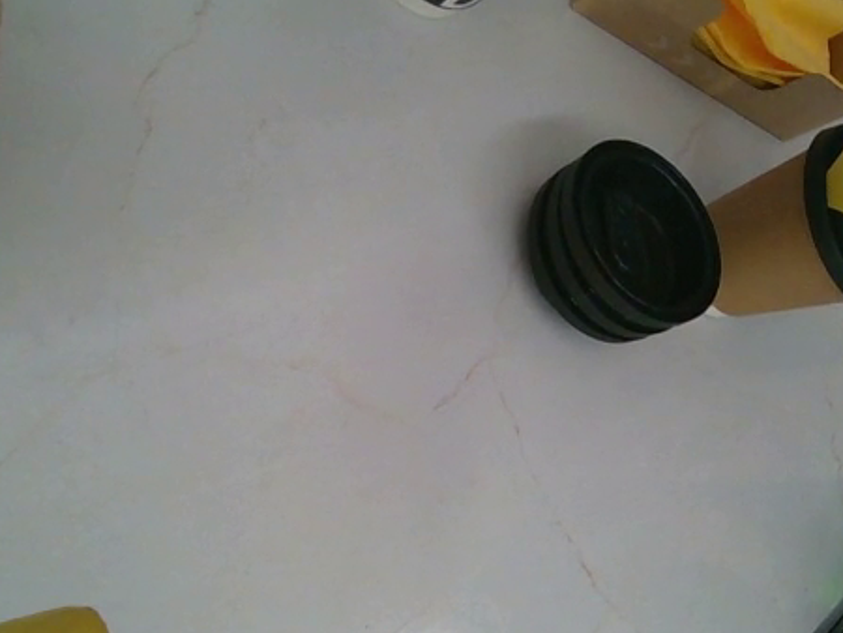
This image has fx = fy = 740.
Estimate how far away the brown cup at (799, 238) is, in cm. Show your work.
True span ≈ 7.1 cm
Edges: (762, 177), (837, 302)
Apparent span = √((837 - 762)² + (302 - 177)²) = 146 px
Depth = focal length · true span / apparent span = 740 · 7.1 / 146 = 36.0 cm
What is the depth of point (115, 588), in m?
0.23
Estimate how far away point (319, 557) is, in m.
0.27
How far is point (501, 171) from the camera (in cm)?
34.7
